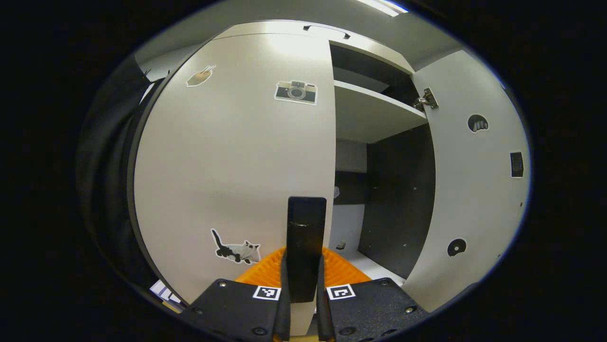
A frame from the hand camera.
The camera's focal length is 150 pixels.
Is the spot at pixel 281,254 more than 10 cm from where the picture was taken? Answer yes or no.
yes
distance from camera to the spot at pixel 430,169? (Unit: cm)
23 cm
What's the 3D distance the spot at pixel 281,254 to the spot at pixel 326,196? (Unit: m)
0.08 m
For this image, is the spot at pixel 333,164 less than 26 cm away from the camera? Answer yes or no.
yes
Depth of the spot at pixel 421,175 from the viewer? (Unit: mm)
262 mm
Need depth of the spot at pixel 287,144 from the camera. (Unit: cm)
14 cm
